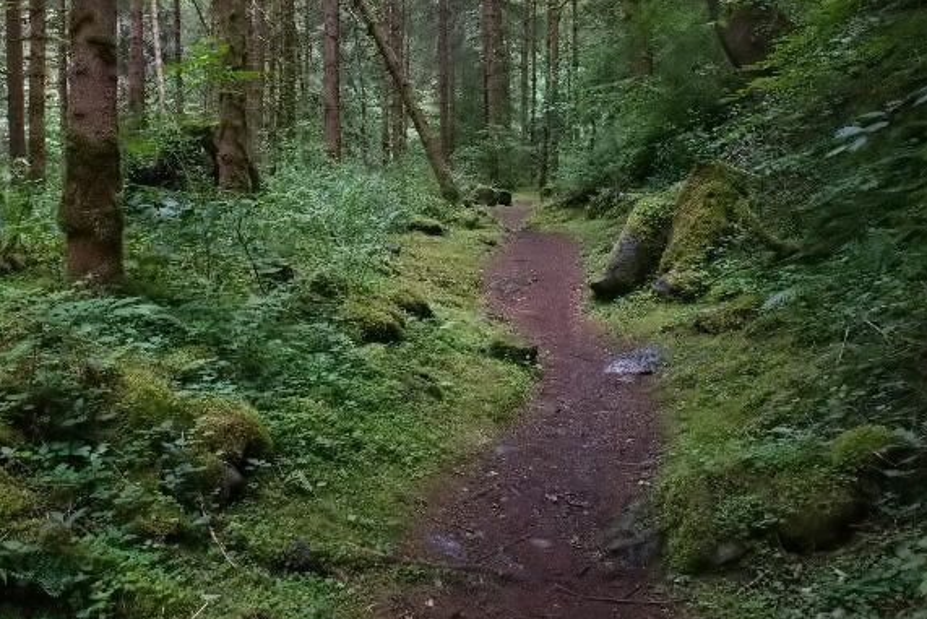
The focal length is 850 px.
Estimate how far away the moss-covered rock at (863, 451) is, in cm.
448.8
